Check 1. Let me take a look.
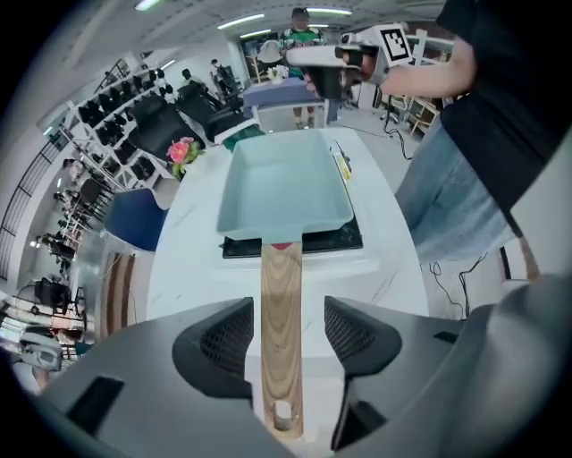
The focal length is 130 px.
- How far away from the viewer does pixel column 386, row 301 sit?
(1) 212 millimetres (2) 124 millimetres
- 1
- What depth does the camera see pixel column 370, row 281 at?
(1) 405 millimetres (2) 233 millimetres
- 2
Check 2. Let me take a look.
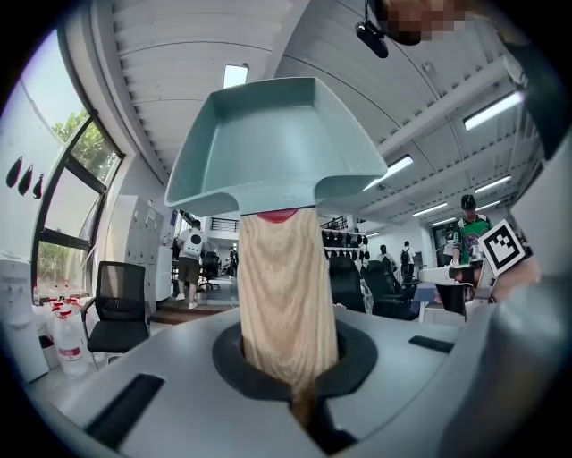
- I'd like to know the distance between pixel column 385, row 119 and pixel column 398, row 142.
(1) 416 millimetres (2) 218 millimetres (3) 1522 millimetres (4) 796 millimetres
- 1
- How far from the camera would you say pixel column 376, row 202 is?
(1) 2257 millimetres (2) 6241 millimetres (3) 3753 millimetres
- 3
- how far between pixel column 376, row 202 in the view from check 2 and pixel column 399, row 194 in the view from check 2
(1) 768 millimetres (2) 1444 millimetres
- 1
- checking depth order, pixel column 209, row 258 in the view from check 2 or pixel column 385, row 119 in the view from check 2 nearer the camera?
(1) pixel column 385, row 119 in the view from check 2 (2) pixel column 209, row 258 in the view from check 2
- 1
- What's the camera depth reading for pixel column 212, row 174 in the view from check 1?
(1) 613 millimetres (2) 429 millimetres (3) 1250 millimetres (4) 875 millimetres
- 2
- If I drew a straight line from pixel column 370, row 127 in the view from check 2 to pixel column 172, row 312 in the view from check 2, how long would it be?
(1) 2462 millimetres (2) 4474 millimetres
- 2
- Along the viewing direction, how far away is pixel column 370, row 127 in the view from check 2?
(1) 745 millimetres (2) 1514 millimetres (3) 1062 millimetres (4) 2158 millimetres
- 2
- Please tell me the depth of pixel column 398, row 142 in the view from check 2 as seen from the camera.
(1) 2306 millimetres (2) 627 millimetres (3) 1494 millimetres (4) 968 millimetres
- 3
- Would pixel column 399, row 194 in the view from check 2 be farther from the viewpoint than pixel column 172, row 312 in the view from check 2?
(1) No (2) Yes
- 2
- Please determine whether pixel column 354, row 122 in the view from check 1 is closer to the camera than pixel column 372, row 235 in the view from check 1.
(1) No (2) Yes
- 1
